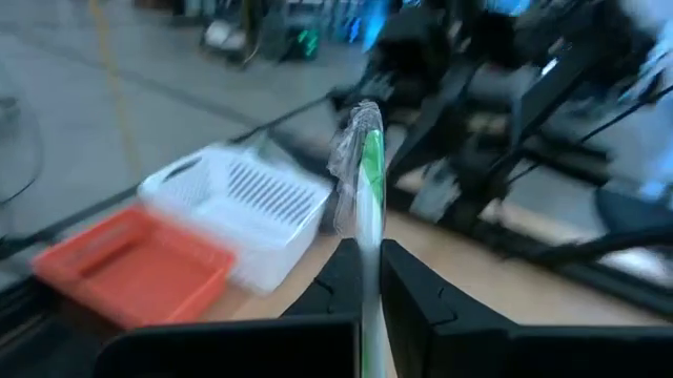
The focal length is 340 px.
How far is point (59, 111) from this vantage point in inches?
95.49

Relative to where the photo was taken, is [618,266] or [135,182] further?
[135,182]

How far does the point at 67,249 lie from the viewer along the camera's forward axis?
33.7cm

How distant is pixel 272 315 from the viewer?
37.4 centimetres

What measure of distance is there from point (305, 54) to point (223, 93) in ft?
6.193

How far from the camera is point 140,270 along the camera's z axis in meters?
0.385

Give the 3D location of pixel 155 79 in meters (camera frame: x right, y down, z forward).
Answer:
(-1.815, -1.116, 3.329)

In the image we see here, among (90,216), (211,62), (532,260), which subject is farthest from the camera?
(211,62)

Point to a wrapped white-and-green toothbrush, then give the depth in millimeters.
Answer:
[368, 200], 107 millimeters

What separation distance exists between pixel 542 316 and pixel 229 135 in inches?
98.62

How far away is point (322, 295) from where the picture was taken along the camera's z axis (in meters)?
0.069

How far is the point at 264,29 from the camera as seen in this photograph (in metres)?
4.528

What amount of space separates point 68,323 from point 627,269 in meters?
0.739

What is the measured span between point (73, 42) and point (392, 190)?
474.0 cm

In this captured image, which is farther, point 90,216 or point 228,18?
point 228,18

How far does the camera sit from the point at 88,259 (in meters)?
0.358

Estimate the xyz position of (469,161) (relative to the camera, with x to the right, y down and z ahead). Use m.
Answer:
(0.198, -0.048, 0.516)

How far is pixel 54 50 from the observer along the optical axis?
3.468 metres
